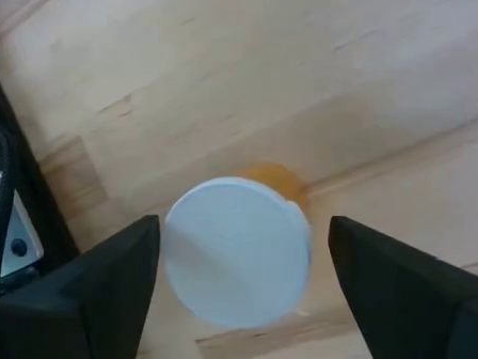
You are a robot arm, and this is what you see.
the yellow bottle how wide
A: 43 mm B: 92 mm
A
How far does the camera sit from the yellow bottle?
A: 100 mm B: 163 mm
A
